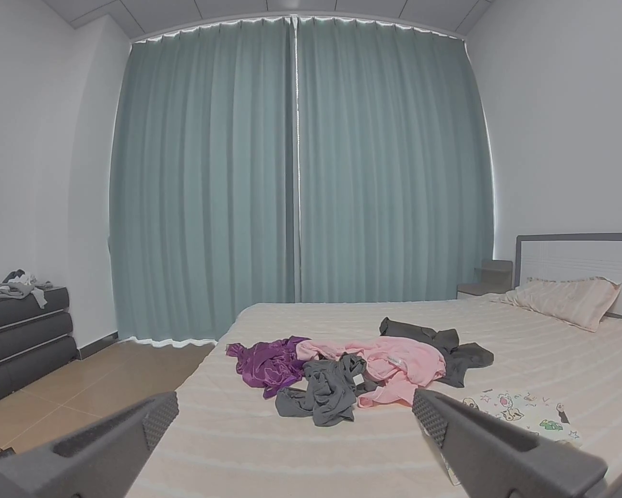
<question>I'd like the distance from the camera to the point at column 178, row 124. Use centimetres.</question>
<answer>roughly 178.1 centimetres</answer>
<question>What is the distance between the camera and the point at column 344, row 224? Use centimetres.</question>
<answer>roughly 185.4 centimetres</answer>
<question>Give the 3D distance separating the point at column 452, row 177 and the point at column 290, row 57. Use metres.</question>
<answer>roughly 1.680 metres</answer>
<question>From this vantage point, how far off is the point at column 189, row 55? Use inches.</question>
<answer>roughly 69.9 inches</answer>
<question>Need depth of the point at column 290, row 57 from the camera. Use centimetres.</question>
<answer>roughly 183.2 centimetres</answer>
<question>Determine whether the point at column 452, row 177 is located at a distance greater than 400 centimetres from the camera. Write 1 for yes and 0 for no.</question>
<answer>0</answer>
